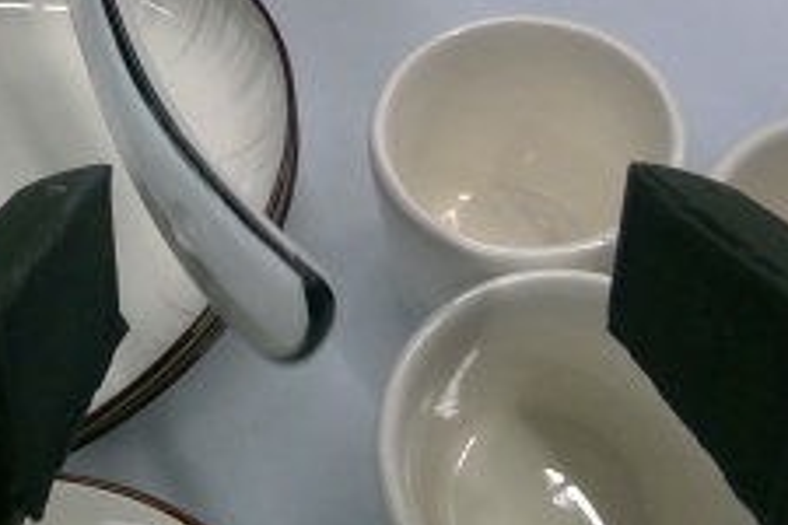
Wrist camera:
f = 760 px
How wide does the small white cup at [523, 106] measure, in millimeters? Roughly is fine.

60 millimeters

